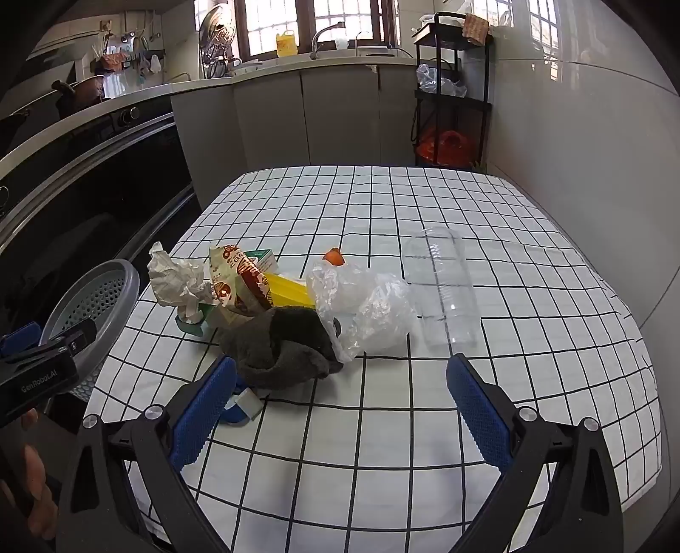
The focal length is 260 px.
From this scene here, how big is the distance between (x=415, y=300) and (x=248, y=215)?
328 mm

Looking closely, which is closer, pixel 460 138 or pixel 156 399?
pixel 156 399

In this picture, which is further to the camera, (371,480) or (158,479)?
(371,480)

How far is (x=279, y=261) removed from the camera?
1.061ft

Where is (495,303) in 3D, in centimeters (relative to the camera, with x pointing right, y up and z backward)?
(16.8, -1.4, -25.0)

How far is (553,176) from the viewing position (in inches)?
16.72

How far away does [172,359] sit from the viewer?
0.735ft

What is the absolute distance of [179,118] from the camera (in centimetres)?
64.5

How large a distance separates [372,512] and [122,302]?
368 millimetres

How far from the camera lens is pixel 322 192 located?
18.51 inches

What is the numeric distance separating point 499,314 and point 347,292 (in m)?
0.166

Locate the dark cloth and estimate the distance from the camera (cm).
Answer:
[284, 349], 16.8 cm

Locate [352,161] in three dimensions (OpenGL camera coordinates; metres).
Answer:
(0.053, 0.641, -1.193)

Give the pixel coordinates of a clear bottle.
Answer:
(442, 290)

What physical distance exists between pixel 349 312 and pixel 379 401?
2.91 inches

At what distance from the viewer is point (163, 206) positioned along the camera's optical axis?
0.674 meters

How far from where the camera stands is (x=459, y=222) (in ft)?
1.212

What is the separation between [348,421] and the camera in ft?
0.586

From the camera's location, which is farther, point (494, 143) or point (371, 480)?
point (494, 143)

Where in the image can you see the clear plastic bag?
(366, 311)
